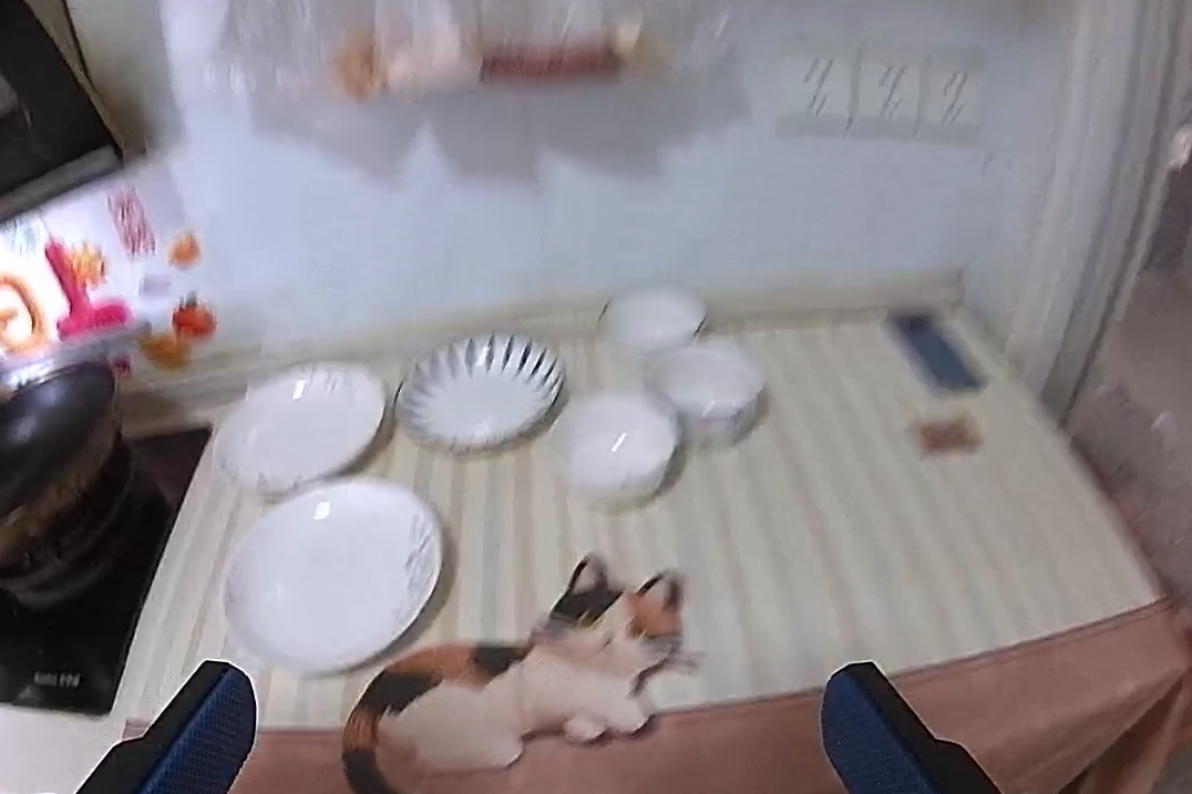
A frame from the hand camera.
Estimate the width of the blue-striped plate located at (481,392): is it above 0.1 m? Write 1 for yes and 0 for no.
1
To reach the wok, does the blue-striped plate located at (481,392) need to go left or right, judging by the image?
Left
